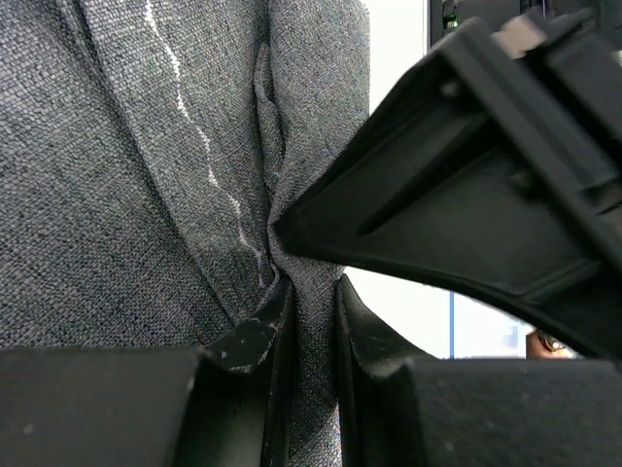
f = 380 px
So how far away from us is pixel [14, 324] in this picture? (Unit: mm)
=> 81 mm
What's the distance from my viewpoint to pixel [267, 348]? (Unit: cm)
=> 8.1 cm
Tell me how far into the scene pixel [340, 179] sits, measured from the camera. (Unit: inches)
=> 4.7 in
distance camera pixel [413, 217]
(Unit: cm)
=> 10.5 cm
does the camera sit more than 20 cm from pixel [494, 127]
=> No
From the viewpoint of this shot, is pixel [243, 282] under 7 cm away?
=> No
